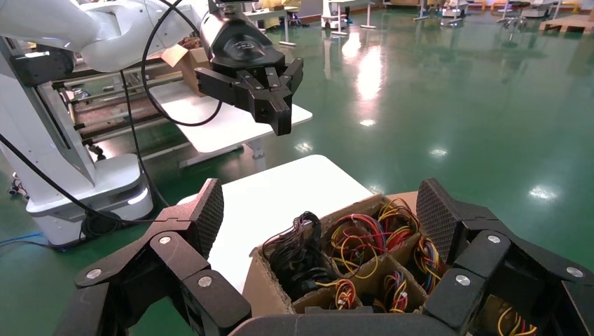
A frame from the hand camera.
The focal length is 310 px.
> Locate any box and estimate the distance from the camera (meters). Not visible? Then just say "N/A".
<269, 287>, 0.42 m
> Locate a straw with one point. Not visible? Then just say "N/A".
N/A
